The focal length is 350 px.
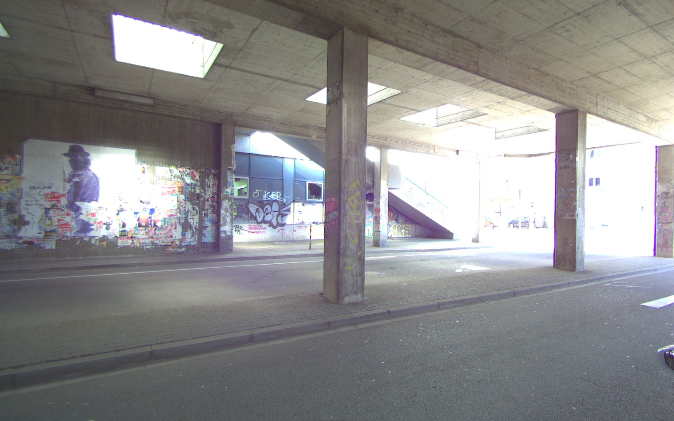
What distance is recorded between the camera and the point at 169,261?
1042 centimetres

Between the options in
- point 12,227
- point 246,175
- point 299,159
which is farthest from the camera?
point 299,159

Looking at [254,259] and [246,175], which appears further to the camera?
[246,175]

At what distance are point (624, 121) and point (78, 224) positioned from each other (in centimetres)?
1675

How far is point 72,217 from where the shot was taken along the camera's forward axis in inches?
402

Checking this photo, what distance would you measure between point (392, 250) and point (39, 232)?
38.2 feet

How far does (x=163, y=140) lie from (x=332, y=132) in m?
8.46

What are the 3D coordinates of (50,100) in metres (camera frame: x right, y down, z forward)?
(-8.32, -3.10, 9.93)

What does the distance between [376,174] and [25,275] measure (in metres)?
12.4

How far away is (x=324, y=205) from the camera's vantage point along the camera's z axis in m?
5.54

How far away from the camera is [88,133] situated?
10.4m

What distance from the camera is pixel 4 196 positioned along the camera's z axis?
9433mm

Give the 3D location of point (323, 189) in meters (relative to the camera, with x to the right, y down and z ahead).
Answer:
(-0.26, -0.36, 5.54)

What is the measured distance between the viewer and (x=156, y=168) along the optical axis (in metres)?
11.3

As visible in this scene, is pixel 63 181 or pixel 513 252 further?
pixel 513 252

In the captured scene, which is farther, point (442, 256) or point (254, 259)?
point (442, 256)

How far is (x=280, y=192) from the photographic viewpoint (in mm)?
17328

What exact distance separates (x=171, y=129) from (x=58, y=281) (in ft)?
19.7

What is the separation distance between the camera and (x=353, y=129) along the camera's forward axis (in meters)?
5.36

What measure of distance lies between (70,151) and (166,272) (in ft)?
16.9

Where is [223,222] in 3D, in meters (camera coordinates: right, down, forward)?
(-4.10, 0.33, 12.25)

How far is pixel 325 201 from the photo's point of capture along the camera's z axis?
551 centimetres

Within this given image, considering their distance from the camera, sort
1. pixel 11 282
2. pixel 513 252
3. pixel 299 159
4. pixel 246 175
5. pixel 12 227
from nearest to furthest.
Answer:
pixel 11 282, pixel 12 227, pixel 513 252, pixel 246 175, pixel 299 159
